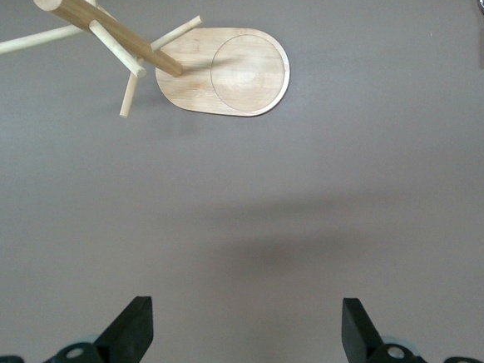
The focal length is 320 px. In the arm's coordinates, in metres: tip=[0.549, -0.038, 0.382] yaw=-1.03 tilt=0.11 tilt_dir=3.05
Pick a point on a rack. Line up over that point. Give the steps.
Rack: pixel (242, 73)
Going straight down, the gripper lands at: (277, 178)
Error right in the picture: about -0.054 m
Error up in the picture: about 0.171 m
Picture right, in the arm's axes = (cos(yaw), sin(yaw)) = (cos(-1.03), sin(-1.03)) = (0.515, -0.857)
Picture up, in the arm's axes = (-sin(yaw), cos(yaw)) = (0.857, 0.515)
Move = error right * picture right + error up * picture up = -0.054 * (0.515, -0.857) + 0.171 * (0.857, 0.515) = (0.119, 0.134) m
Goal = tip + move = (0.549, -0.038) + (0.119, 0.134) = (0.668, 0.096) m
Distance to move = sqrt(0.119^2 + 0.134^2) = 0.179 m
Lined up to begin with (within 0.02 m)? 0.179 >= 0.02, so no
